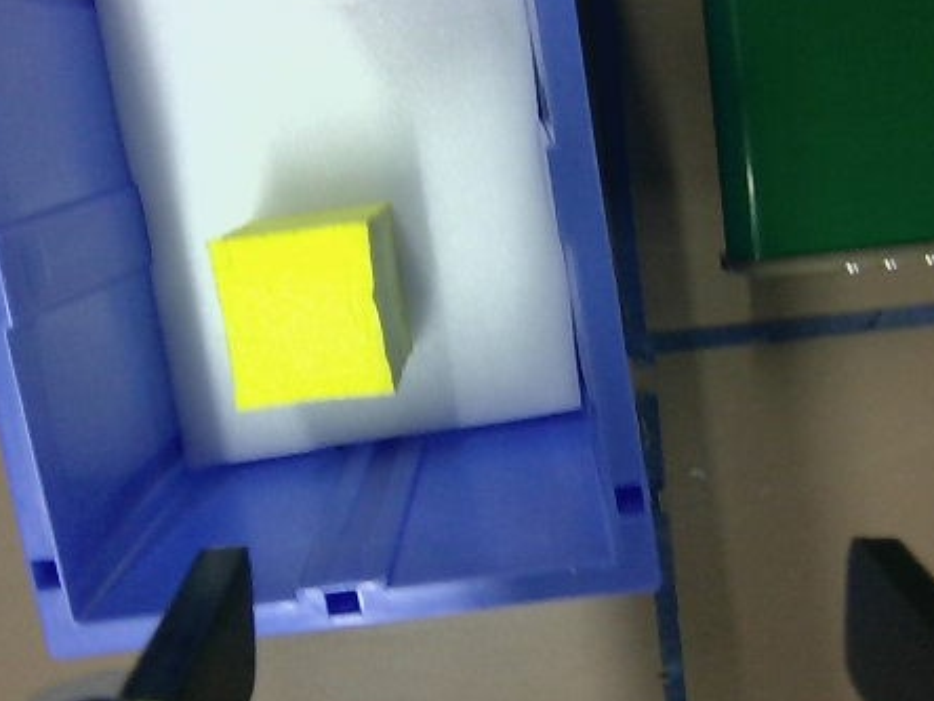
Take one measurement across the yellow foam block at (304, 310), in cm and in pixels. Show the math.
Real size ≈ 6.7 cm
Edge pixels: (226, 322), (401, 296)
Size in the image = √((401 - 226)² + (322 - 296)²) = 177 px
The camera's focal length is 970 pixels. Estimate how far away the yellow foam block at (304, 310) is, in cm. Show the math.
Depth = focal length × real size / size in the image = 970 × 6.7 / 177 = 36.7 cm
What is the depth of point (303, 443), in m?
0.413
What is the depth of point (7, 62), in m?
0.330
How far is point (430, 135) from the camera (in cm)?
39.6
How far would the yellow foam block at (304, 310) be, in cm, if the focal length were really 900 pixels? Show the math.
Depth = focal length × real size / size in the image = 900 × 6.7 / 177 = 34.1 cm
